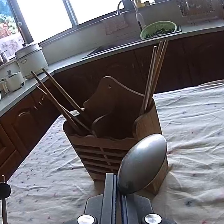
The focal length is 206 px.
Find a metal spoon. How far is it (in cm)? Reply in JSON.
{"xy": [143, 164], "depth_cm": 10.4}
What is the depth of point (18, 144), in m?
1.242
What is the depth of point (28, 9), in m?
2.120
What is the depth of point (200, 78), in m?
1.347
